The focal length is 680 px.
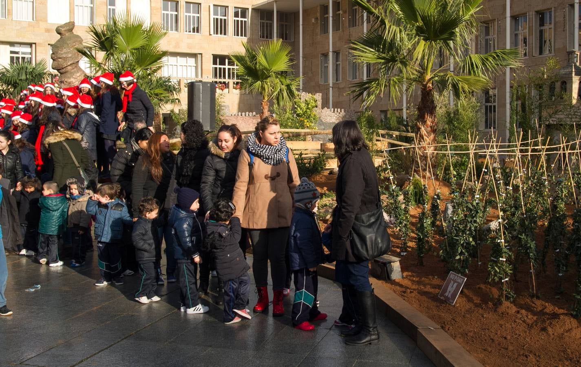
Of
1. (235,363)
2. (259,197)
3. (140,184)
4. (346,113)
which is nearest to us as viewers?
(235,363)

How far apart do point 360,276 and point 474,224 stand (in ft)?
6.63

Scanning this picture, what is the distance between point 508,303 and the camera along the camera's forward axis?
6.10 meters

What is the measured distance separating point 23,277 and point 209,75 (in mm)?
35151

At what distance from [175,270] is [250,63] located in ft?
32.4

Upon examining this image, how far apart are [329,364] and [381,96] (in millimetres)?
8556

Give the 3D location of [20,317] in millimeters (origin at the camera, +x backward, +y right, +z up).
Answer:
(-6352, -2511, -1248)

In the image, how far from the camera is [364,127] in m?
20.0

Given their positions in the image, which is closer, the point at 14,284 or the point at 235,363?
the point at 235,363

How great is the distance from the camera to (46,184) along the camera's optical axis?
8836mm

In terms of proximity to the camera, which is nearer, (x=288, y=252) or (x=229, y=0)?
(x=288, y=252)

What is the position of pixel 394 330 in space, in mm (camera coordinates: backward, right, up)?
(-5969, 911, -1280)

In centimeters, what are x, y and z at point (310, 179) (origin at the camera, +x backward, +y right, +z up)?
(-1486, 43, 8)

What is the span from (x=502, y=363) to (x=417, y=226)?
3205mm

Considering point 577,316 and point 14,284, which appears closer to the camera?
point 577,316

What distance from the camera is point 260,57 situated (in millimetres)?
16406

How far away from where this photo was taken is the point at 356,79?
126 ft

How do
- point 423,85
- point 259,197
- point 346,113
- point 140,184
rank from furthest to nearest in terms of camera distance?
1. point 346,113
2. point 423,85
3. point 140,184
4. point 259,197

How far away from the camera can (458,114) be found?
64.2ft

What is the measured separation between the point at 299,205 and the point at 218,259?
0.86m

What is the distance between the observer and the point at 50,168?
10.2m

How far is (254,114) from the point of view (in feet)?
116

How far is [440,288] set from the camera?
6.84 meters
